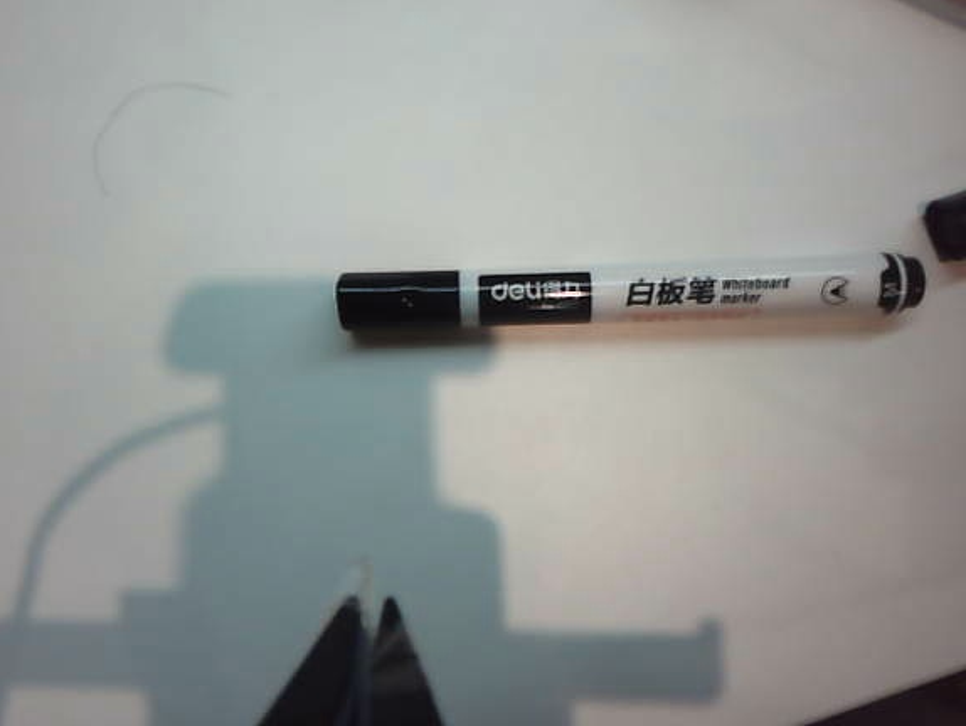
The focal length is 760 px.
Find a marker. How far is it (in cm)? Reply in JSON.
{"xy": [870, 283], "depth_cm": 18.4}
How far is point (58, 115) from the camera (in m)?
0.213
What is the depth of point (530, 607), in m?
0.194
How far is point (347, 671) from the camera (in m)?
0.083
